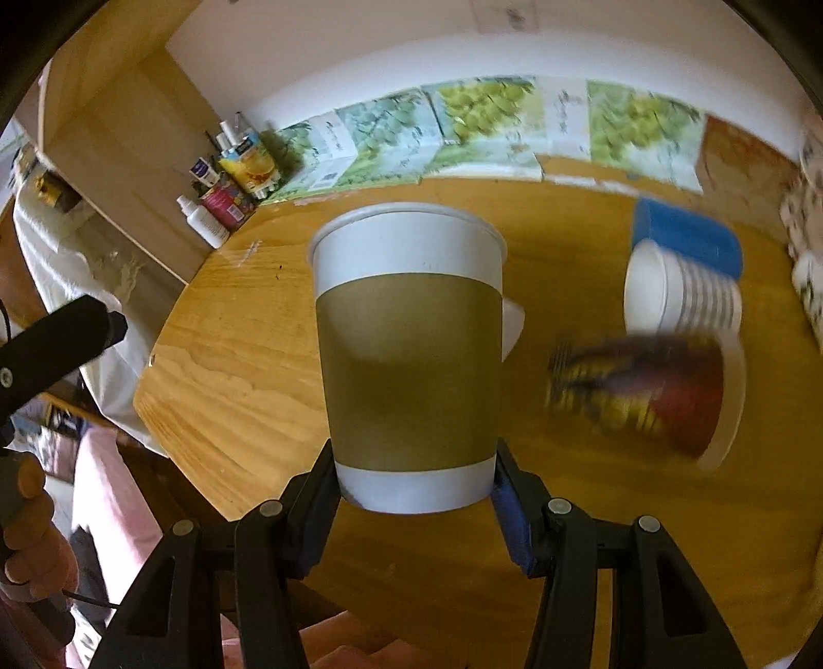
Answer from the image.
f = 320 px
Using a camera frame where z increases straight out from the lens, is the z value of the brown-sleeved paper cup seen at <407, 277> smaller than that of the white cup seen at <669, 294>? -> yes
If you extend the line from the brown-sleeved paper cup seen at <407, 277> through the blue cup seen at <673, 228> beyond the blue cup seen at <673, 228>, does it keep heading left or right horizontally? -> right
Putting the blue cup seen at <673, 228> and the brown-sleeved paper cup seen at <407, 277> in a lunchbox without changing their sideways order in the image, on which side does the brown-sleeved paper cup seen at <407, 277> end up: right or left? -> left
If the white cup seen at <669, 294> were pushed sideways toward the image's middle, would it go right or left? -> left
Considering only the blue cup seen at <673, 228> and the brown-sleeved paper cup seen at <407, 277>, is the blue cup seen at <673, 228> in the foreground or the background? -> the background
